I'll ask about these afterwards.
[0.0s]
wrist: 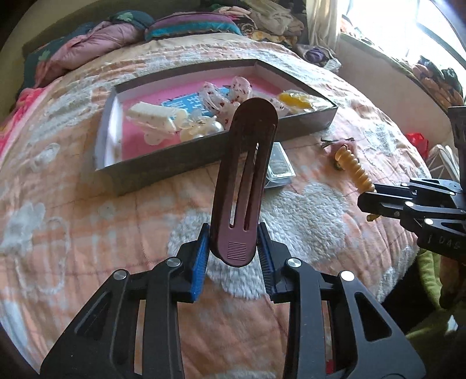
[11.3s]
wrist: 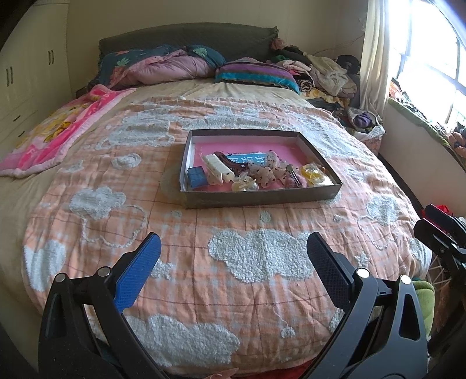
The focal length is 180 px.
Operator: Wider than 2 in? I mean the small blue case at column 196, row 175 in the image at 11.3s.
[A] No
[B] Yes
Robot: [A]
